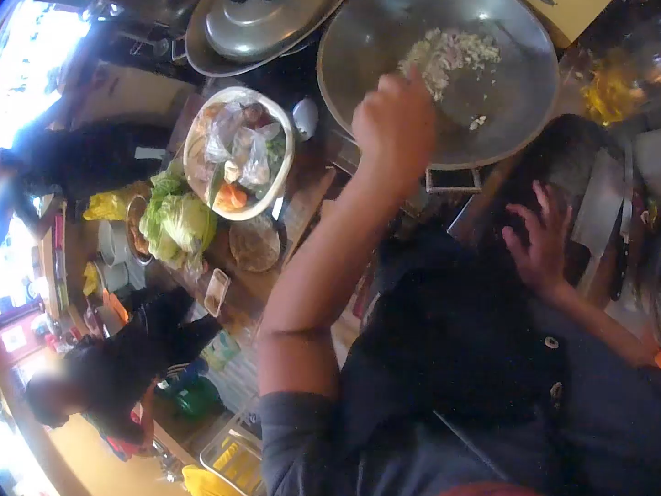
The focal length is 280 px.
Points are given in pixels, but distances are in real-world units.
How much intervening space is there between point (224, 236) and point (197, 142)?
0.963 feet

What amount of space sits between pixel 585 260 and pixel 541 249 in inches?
4.32

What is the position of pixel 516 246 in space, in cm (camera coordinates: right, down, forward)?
(26.1, -0.3, 33.5)

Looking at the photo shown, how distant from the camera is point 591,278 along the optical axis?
305 millimetres

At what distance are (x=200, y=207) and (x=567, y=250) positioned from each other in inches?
31.77

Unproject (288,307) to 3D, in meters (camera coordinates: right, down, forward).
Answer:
(-0.044, 0.062, 0.289)

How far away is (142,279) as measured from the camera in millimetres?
2158

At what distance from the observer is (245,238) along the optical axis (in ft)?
2.577

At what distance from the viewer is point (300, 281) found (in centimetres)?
28.2

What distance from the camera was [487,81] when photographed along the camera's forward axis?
0.389m

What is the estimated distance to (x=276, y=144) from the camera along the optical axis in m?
0.652

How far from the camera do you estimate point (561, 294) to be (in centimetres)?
29.6

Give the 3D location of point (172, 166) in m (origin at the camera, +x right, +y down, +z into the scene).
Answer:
(-0.501, -0.252, 0.752)

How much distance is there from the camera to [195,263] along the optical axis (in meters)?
0.710

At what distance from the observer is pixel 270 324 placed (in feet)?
0.974
